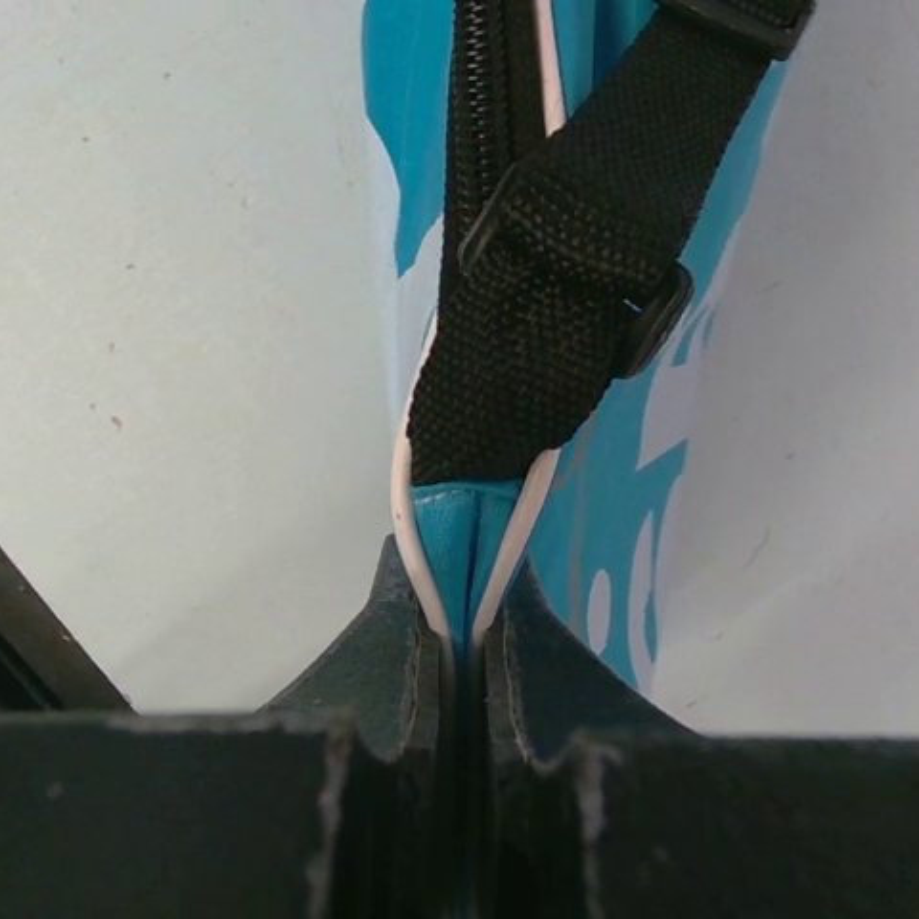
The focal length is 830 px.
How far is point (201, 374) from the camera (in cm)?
28.3
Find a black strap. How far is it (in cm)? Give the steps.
Position in the image: (577, 238)
Endpoints: (506, 177), (690, 288)
Apparent size = √((690 − 506)² + (288 − 177)²) = 215 px
Actual size ≈ 2.6 cm
Distance = focal length × actual size / apparent size = 830 × 2.6 / 215 = 10.0 cm
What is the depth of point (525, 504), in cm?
10.2
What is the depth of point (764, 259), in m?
0.324
